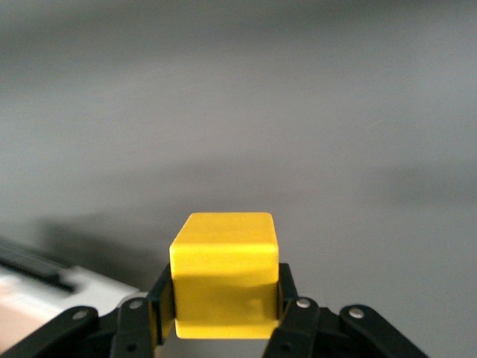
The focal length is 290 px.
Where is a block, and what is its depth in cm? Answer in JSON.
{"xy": [223, 272], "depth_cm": 13.3}
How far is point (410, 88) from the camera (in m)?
0.358
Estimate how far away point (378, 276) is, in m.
0.447
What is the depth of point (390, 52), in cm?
35.1
